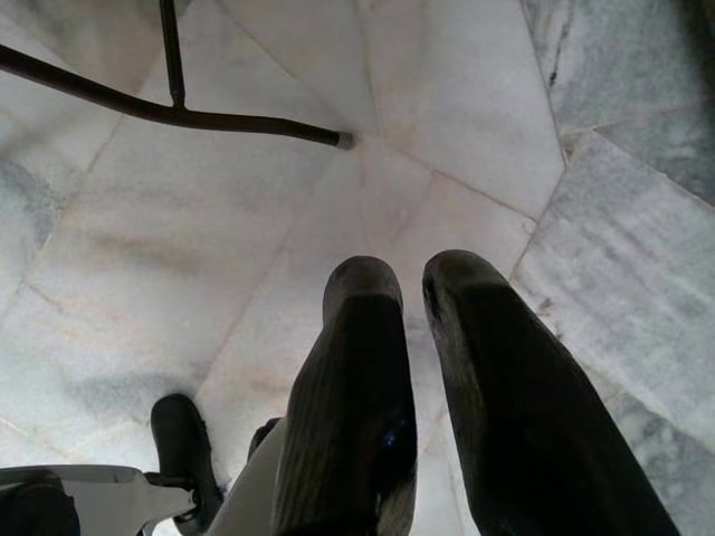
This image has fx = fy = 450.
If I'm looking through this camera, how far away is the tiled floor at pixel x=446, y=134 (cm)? 68.5 cm
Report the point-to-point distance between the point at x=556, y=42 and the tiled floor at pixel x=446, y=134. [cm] 22.5 cm
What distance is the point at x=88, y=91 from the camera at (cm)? 46.5 cm
